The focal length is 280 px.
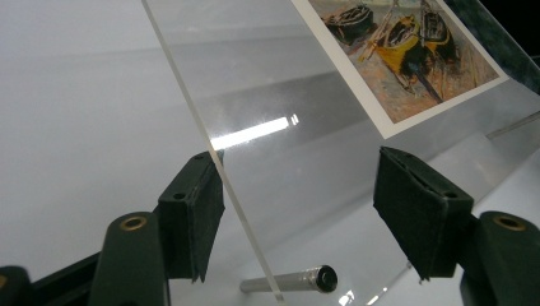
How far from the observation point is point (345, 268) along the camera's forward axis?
158 mm

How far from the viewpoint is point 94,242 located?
12.8 cm

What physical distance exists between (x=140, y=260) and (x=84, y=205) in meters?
0.107

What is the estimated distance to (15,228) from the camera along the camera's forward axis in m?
0.122

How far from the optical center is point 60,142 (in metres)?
0.153

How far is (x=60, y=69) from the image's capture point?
18.5 centimetres

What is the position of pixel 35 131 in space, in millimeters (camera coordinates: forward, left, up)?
(153, 131, 11)

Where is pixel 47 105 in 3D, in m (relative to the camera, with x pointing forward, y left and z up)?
(0.166, 0.134, 0.029)

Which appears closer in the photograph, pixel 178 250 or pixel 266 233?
pixel 178 250

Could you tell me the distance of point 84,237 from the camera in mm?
128

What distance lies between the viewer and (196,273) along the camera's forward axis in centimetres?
7.2

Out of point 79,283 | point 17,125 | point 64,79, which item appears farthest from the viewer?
point 64,79

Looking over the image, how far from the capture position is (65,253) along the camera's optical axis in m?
0.122

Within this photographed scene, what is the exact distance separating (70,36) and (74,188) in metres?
0.137

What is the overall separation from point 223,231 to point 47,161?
10.0 centimetres

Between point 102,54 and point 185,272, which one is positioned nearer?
point 185,272

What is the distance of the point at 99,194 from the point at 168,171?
0.036m
